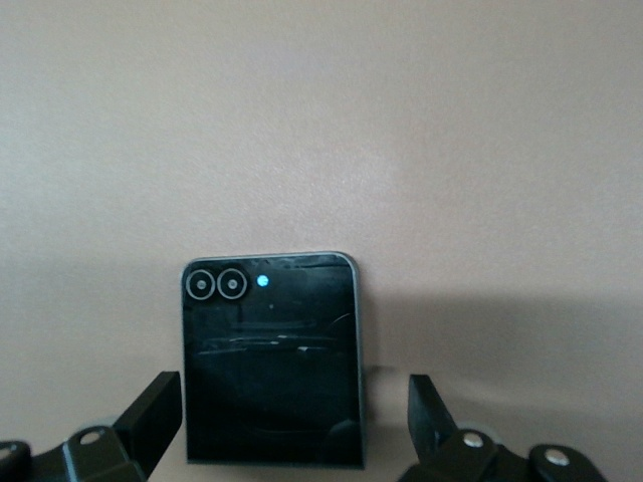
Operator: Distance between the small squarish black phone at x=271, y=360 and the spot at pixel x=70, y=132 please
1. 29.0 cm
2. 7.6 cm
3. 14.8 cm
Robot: 3
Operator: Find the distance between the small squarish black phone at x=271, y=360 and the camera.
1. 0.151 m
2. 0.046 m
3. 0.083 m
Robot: 1
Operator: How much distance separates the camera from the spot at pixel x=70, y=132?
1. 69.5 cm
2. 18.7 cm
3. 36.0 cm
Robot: 2
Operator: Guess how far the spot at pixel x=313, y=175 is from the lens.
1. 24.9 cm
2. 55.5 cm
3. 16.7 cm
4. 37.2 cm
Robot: 3
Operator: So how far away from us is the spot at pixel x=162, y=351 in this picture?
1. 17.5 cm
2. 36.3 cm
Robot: 1
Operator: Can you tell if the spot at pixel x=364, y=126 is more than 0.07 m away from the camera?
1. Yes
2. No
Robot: 1
